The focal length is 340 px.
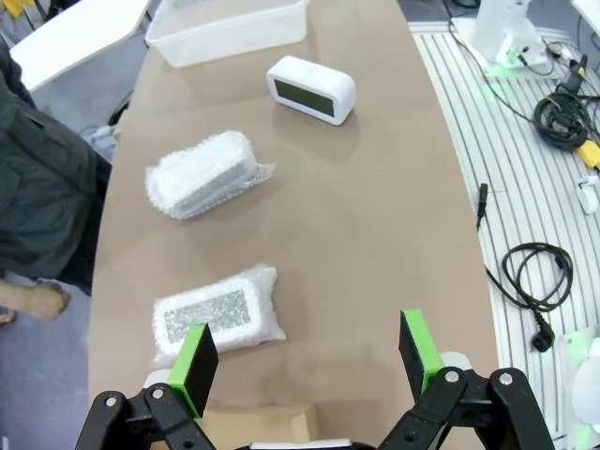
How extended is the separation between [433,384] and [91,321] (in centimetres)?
55.0

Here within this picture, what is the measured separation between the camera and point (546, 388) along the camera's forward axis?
0.432m

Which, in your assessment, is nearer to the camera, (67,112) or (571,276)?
(571,276)

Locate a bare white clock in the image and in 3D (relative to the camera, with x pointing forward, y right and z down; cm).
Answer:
(311,88), at (46.8, 1.3, -20.7)

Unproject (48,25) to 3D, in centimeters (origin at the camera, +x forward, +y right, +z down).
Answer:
(103.0, -116.7, -94.1)

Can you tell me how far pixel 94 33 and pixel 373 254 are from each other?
1.107 m

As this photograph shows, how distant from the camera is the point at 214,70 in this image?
61.6cm

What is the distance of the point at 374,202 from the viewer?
46.3 cm

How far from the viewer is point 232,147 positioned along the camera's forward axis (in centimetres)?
43.8

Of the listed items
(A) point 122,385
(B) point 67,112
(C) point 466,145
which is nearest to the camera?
(A) point 122,385

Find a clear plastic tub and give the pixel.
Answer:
(228, 28)

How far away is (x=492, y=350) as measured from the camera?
36.6 centimetres

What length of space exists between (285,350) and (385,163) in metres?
0.295

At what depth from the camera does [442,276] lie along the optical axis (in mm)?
412

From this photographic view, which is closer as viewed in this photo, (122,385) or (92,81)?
(122,385)

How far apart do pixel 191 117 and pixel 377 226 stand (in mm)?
385

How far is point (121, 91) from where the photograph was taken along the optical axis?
2067mm

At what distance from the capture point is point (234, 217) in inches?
19.26

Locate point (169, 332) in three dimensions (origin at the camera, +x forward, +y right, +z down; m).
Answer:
(0.383, -0.163, 0.124)
